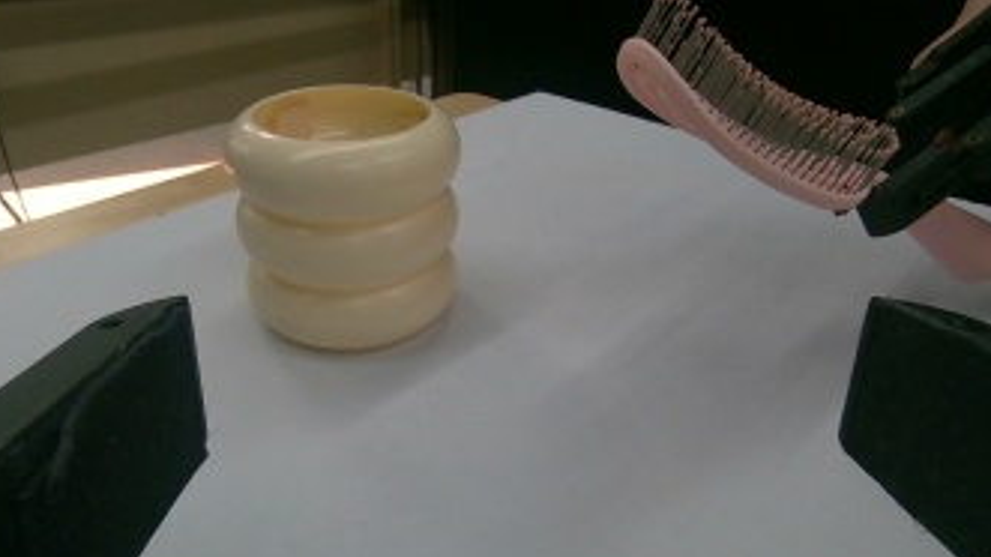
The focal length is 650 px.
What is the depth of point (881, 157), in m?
0.254
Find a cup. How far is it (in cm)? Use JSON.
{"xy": [342, 214], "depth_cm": 26.0}
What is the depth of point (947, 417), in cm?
7.9
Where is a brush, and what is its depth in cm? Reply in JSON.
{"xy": [752, 115], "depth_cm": 25.1}
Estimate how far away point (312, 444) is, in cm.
25.9
